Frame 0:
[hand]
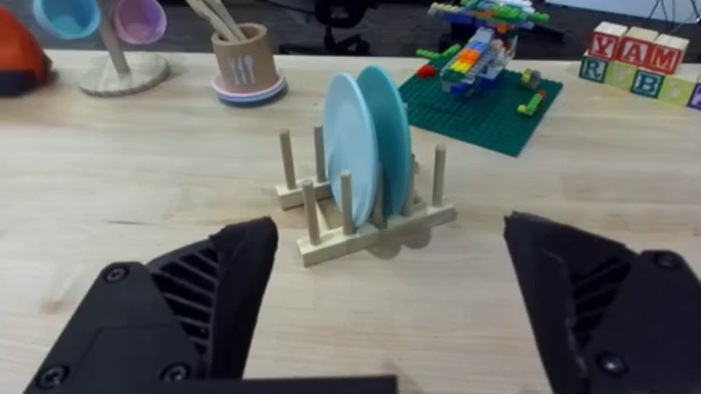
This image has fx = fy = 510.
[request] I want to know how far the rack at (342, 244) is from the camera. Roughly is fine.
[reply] 376 mm.
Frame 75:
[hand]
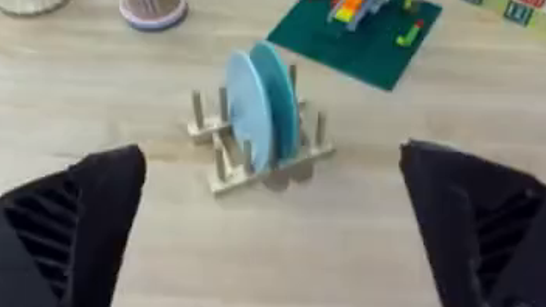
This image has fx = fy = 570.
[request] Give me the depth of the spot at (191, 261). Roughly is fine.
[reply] 510 mm.
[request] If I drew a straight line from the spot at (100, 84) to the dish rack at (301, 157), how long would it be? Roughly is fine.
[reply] 245 mm.
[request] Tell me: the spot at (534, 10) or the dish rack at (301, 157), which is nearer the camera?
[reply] The dish rack at (301, 157).
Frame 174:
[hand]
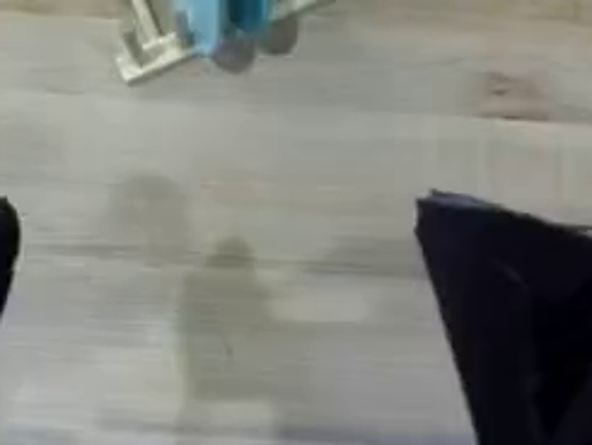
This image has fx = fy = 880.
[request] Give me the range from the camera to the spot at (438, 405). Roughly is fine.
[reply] 483 mm.
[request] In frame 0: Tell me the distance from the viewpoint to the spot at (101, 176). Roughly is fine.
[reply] 476 mm.
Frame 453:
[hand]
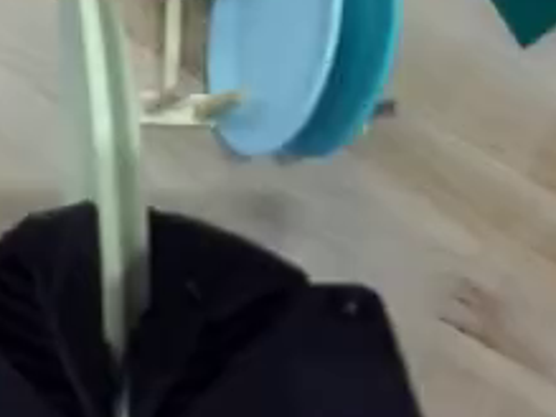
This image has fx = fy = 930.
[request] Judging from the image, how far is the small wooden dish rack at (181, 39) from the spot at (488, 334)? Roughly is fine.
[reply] 226 mm.
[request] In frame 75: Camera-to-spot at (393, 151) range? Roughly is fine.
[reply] 574 mm.
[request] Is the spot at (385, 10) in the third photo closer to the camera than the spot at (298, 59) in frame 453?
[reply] Nope.
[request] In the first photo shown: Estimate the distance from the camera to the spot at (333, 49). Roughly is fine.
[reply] 2388 mm.
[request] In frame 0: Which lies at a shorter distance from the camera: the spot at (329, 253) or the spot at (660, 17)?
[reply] The spot at (329, 253).
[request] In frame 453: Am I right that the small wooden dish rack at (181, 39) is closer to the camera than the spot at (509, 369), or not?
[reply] Yep.
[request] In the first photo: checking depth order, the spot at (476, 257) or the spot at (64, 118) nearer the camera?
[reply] The spot at (476, 257).
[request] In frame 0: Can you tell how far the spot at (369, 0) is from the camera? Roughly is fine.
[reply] 1943 mm.
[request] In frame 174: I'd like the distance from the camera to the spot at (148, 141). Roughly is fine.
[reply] 486 mm.
